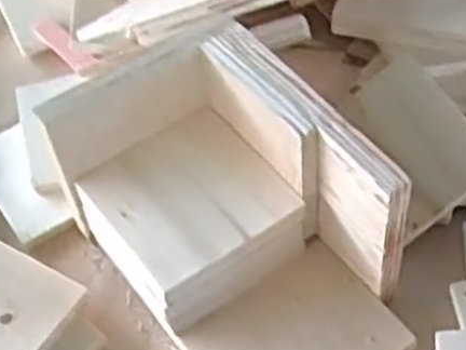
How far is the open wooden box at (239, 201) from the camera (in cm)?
47.1
